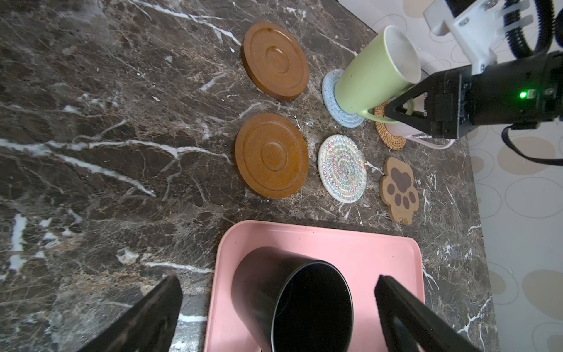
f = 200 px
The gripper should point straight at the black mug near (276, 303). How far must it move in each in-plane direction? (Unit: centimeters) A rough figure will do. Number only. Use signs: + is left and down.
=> [+0, +5]
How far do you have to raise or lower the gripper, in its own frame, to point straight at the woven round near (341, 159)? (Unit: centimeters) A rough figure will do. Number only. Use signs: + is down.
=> +4
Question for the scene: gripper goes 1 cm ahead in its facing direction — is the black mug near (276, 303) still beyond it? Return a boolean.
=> true
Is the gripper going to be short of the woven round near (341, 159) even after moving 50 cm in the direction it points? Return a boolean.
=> false
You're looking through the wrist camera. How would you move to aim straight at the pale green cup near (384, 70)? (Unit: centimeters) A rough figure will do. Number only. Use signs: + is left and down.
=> [-14, -9]
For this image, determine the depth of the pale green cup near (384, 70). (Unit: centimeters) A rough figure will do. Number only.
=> 26
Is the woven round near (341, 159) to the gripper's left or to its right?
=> right
